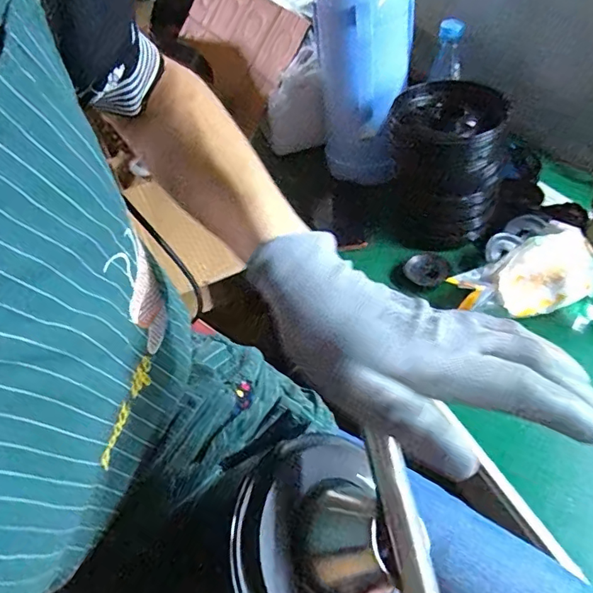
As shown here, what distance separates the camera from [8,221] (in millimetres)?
199

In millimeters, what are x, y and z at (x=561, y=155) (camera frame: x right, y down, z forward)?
(409, -219, 773)

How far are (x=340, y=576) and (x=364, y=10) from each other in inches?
24.12

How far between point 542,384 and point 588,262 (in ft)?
1.481

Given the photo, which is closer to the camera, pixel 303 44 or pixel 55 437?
pixel 55 437

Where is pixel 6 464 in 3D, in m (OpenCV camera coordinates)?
(-0.127, 0.073, 0.223)

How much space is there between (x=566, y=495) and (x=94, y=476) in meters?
0.418

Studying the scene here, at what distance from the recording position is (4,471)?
0.730 feet

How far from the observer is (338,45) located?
68.1 centimetres

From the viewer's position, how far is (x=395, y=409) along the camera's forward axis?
9.58 inches

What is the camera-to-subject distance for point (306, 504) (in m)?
0.308

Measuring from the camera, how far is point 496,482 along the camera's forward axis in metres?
0.491

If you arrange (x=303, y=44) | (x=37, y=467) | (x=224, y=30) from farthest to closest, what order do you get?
(x=224, y=30) → (x=303, y=44) → (x=37, y=467)

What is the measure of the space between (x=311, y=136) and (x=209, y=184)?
0.591 metres

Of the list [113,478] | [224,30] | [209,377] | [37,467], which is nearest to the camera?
[37,467]

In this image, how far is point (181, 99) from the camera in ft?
1.136

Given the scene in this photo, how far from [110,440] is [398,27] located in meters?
0.631

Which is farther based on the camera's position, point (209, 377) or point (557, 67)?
point (557, 67)

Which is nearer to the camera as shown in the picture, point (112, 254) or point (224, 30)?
point (112, 254)

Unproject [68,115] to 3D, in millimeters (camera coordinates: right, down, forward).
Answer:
(-107, -85, 226)

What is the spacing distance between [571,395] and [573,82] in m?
0.708

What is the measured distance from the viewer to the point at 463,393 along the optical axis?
0.262 metres

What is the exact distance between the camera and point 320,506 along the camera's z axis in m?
0.308
